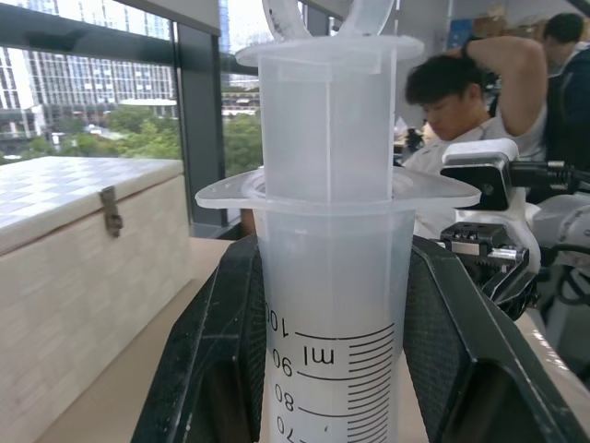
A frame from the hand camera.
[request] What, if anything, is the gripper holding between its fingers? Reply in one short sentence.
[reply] It is holding a large clear plastic syringe.
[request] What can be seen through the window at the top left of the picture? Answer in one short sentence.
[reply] Tall buildings and green trees can be seen there.
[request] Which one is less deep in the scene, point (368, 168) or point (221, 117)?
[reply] point (368, 168)
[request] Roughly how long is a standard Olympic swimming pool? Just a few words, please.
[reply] 50 metres long
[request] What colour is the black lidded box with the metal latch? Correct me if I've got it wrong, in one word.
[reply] White
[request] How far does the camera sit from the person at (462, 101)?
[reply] 36.8 inches
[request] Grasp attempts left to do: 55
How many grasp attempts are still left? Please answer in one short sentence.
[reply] There are 55 grasp attempts left.
